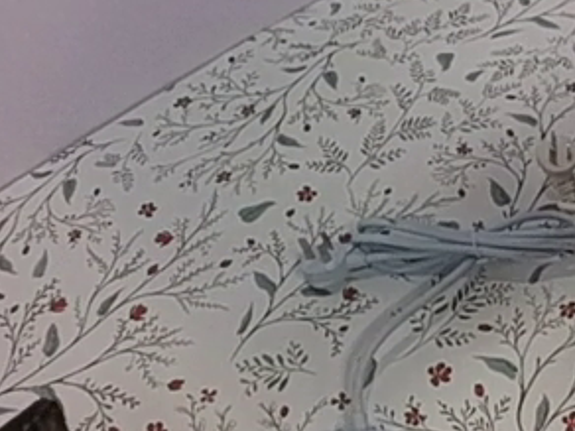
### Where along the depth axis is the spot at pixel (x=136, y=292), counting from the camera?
about 53.2 centimetres

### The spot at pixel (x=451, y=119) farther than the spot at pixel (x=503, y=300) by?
about 13.1 centimetres

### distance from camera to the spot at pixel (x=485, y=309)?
about 46.6 centimetres

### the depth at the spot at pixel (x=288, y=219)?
about 55.5 centimetres

